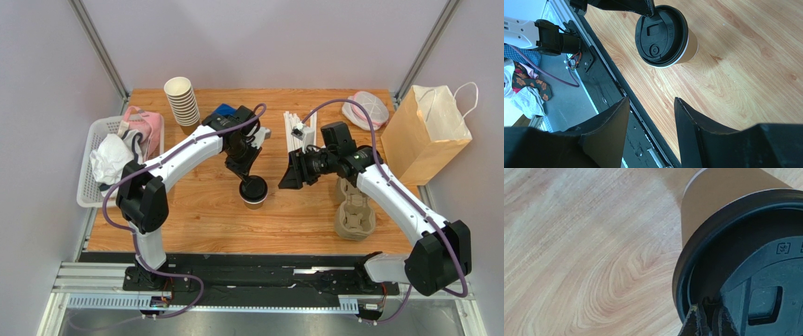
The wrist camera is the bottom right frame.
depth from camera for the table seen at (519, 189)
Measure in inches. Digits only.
9.4
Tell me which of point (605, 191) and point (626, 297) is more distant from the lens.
point (626, 297)
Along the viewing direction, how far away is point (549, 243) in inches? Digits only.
10.2
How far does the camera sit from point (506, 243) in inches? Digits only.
10.1
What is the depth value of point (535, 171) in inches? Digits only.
9.2
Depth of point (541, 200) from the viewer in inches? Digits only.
9.6
